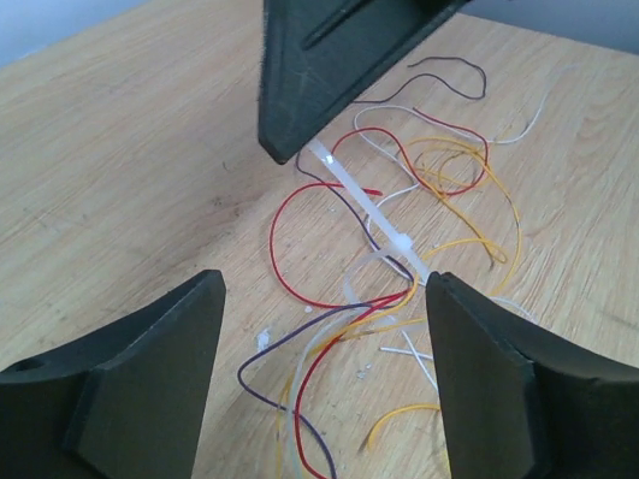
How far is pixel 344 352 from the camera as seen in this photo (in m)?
0.29

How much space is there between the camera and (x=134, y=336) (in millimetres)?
91

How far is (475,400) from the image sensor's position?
96 mm

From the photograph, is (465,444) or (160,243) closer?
(465,444)

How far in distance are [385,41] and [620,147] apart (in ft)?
1.19

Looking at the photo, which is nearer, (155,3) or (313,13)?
(313,13)

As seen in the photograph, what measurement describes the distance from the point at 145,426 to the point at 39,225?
332 mm

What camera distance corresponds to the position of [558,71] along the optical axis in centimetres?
51.2

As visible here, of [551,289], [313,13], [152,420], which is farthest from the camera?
[551,289]

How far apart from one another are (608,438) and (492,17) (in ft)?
2.39

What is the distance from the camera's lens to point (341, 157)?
41.3cm

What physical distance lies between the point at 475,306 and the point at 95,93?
49.1cm

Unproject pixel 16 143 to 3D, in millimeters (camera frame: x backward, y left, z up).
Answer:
(-426, 277, 87)

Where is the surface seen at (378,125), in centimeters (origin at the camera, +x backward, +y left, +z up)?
(-44.4, -5.6, 10.8)

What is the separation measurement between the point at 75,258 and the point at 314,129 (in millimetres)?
254

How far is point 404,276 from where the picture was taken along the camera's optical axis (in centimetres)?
32.6

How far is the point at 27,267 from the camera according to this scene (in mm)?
330

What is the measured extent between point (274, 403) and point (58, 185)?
0.26 meters

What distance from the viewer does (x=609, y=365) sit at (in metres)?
0.07

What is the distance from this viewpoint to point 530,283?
0.32 m

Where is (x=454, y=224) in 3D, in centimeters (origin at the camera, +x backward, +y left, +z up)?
(-35.9, -10.3, 1.2)

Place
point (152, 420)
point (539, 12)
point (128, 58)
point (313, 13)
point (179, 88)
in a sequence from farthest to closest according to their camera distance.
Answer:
point (539, 12) → point (128, 58) → point (179, 88) → point (313, 13) → point (152, 420)

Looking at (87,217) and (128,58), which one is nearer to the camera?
(87,217)
